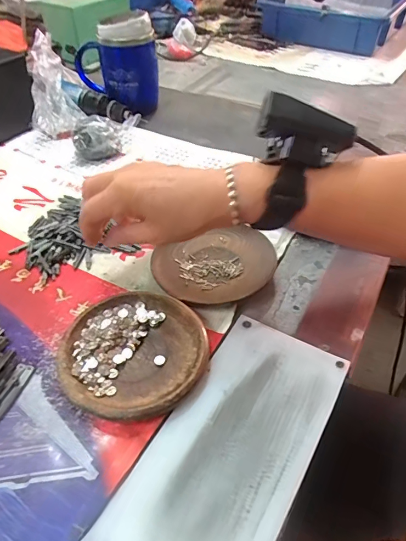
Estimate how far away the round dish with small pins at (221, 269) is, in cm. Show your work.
Opposite edges: (159, 286), (275, 250)
True span ≈ 11.6 cm
Apparent span = √((275 − 159)² + (286 − 250)²) = 121 px
Focal length ≈ 400 px
Distance from the camera = focal length × true span ÷ apparent span = 400 × 11.6 ÷ 121 = 38.3 cm
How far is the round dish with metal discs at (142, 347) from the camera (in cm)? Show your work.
Opposite edges: (57, 353), (210, 353)
True span ≈ 12.0 cm
Apparent span = 210 − 57 = 153 px
Distance from the camera = focal length × true span ÷ apparent span = 400 × 12.0 ÷ 153 = 31.4 cm
